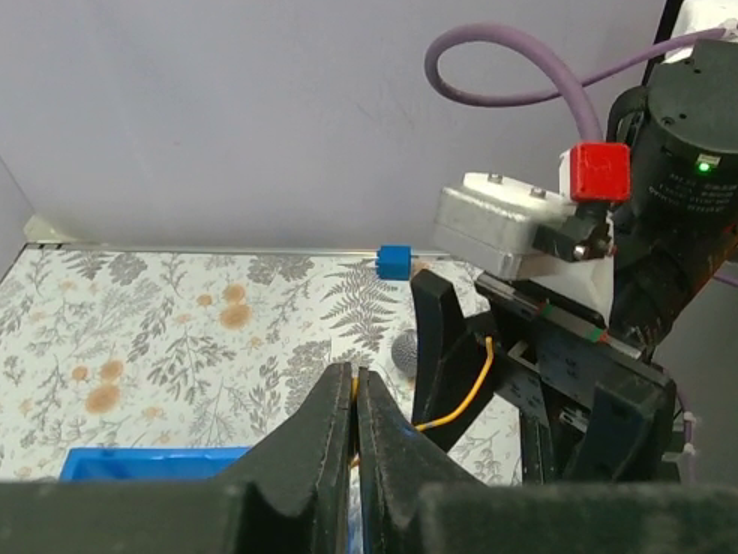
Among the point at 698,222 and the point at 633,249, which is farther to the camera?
the point at 633,249

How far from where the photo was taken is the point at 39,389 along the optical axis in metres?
0.680

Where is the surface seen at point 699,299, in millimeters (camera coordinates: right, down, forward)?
(398, 27, 708)

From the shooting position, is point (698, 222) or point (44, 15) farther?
point (44, 15)

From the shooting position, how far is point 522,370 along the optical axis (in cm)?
28.5

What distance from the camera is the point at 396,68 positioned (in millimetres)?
647

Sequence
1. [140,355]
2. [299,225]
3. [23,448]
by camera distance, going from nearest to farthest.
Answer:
[23,448] → [140,355] → [299,225]

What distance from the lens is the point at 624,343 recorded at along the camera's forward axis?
0.759 feet

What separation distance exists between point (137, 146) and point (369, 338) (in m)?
0.392

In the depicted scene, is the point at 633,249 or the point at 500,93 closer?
the point at 633,249

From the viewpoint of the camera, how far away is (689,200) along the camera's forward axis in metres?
0.240

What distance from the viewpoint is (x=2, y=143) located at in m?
0.816

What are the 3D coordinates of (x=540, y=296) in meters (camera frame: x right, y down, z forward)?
(0.072, 0.008, 0.249)

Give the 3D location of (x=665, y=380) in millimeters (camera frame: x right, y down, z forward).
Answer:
(105, 37, 207)

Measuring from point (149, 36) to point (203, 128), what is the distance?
0.117m

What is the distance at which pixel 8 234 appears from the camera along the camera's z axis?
850mm

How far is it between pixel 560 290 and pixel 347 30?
47.4cm

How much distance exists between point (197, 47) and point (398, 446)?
25.91 inches

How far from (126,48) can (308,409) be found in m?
0.677

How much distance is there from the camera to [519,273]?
207 mm

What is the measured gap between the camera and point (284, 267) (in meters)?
0.794

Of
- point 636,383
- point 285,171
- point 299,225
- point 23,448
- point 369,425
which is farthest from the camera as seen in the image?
point 299,225

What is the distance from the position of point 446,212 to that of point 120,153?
2.224 feet
